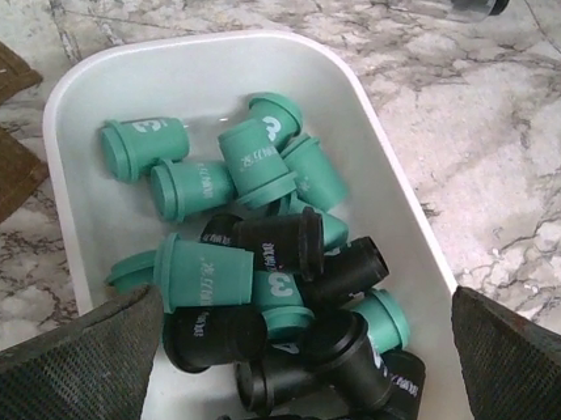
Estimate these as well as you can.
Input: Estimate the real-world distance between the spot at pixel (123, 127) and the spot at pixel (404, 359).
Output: ~194 mm
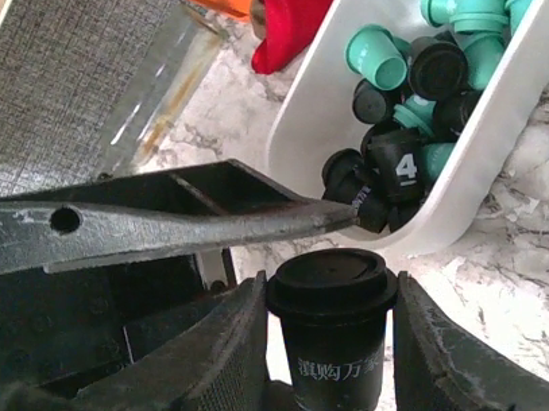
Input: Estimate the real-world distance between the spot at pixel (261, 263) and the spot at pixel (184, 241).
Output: ~326 mm
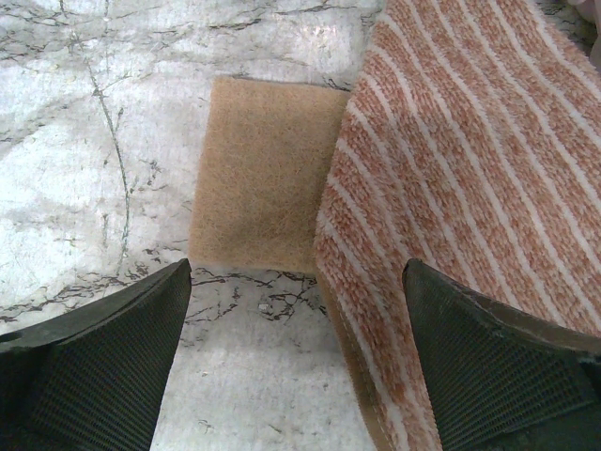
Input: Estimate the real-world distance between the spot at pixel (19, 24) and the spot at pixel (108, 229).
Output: ~139 mm
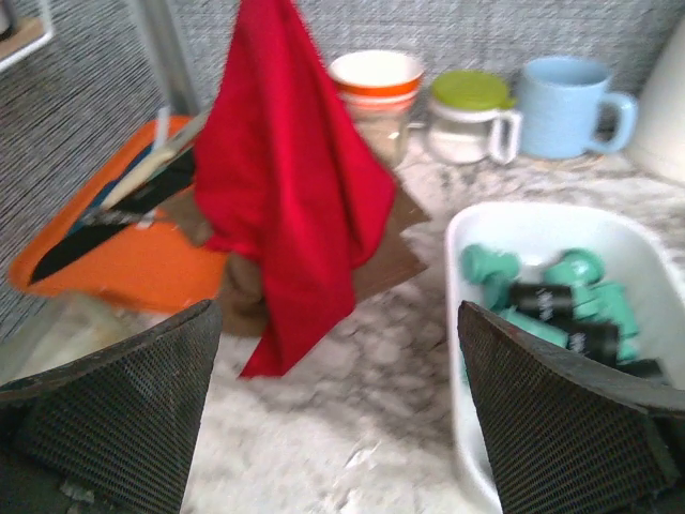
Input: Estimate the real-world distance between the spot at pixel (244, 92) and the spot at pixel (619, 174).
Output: ~424 mm
